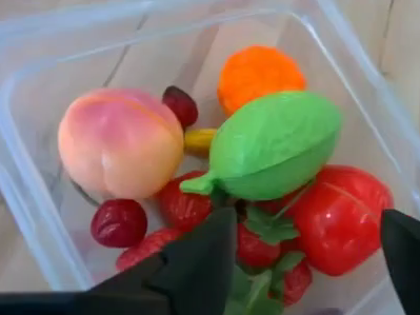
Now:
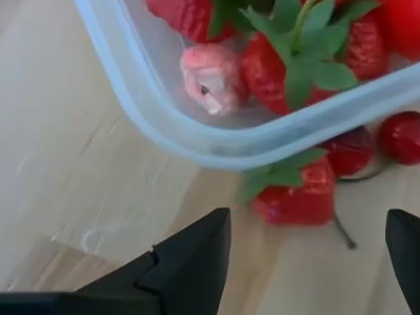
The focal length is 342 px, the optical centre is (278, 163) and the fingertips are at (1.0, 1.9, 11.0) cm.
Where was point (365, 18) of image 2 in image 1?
[294, 268]
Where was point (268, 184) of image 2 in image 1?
out of view
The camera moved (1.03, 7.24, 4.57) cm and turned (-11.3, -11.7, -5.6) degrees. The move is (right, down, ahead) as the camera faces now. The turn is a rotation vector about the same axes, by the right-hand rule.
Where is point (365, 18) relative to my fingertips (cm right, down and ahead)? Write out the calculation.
Same point in image 1: (294, 268)
Lens distortion: small
With the camera's turn undone = (294, 268) rotated by (11.3, 11.7, 5.6) degrees = (357, 204)
Disparity in y = 204 - 18 = 186 px
Pixels from centre = 204 - 163 = 41 px
Depth = (focal length × move down - pixels from centre × move ahead) / disparity = (342 × 7.24 - 41 × 4.57) / 186 = (2476.08 - 187.37) / 186 = 2288.71 / 186 = 12.3 cm
Right of the camera = (x - centre x) × depth / focal length = (365 - 278) × 12.3 / 342 = 3.1 cm
Down from the camera = (y - centre y) × depth / focal length = (18 - 163) × 12.3 / 342 = -5.2 cm
From the fingertips = (right, down, depth) - fingertips = (3.1, -5.2, 12.3) - (1.0, 1.9, 11.0) = (2.1, -7.1, 1.3) cm
Would the fingertips close on that exact spot? no
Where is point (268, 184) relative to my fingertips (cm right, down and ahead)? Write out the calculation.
Same point in image 1: out of view, so can't triangulate
Depth by eye ≈ 12.0 cm
Right of the camera = (x - centre x) × depth / focal length = (268 - 278) × 12.0 / 342 = -0.4 cm
Down from the camera = (y - centre y) × depth / focal length = (184 - 163) × 12.0 / 342 = 0.7 cm
From the fingertips = (right, down, depth) - fingertips = (-0.4, 0.7, 12.0) - (1.0, 1.9, 11.0) = (-1.4, -1.2, 1.0) cm
Would the fingertips close on that exact spot? maybe
